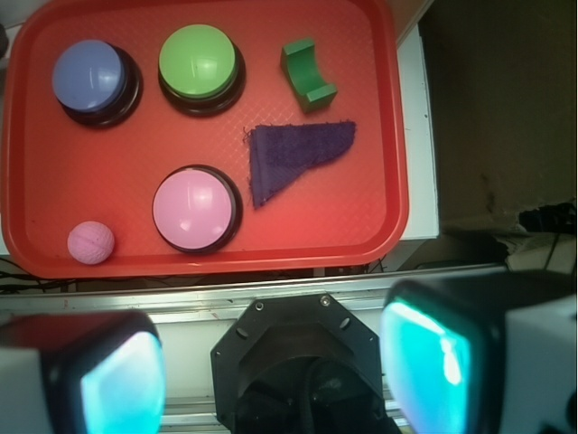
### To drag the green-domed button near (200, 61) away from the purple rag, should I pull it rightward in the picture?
No.

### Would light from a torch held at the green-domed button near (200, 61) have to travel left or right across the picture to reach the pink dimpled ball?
Left.

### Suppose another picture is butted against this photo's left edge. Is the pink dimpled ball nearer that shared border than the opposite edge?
Yes.

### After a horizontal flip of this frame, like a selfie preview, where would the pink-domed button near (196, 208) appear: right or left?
Right.

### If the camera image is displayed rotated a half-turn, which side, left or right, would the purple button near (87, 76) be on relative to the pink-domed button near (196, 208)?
Right.

